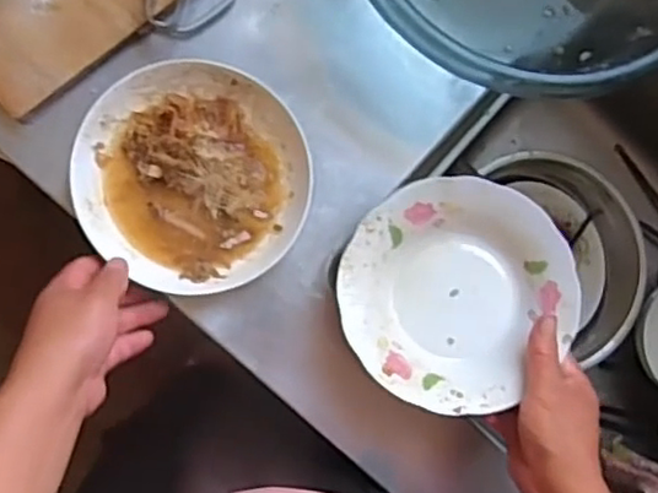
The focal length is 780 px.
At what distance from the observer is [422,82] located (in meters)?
0.645

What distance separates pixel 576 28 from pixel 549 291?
22.8cm

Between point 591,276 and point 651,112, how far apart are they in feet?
0.664

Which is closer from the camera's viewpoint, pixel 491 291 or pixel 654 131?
pixel 491 291

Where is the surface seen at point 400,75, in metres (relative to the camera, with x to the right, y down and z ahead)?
(0.060, -0.142, 0.644)

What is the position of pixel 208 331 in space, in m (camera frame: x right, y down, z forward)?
(-0.095, 0.067, 0.620)

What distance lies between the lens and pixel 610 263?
847 millimetres

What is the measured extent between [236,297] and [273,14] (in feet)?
0.747

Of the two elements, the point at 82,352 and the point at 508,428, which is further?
the point at 508,428

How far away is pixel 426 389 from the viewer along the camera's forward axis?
0.563m

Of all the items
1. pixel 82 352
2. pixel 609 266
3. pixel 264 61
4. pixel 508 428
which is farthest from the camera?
pixel 609 266

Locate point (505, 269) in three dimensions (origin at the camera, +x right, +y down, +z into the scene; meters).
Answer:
(0.137, 0.018, 0.598)

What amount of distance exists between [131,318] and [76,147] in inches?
5.18

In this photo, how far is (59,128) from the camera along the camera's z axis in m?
0.599

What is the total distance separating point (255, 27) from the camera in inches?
24.49

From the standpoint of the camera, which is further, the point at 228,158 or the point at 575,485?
the point at 228,158

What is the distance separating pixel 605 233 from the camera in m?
0.850

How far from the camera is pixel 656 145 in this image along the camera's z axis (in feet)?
2.926

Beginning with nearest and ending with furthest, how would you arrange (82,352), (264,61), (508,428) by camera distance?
(82,352), (508,428), (264,61)

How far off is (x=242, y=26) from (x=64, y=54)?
0.136 meters

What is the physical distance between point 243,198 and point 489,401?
0.240m

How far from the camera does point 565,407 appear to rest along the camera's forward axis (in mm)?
531

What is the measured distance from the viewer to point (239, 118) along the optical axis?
0.610 metres
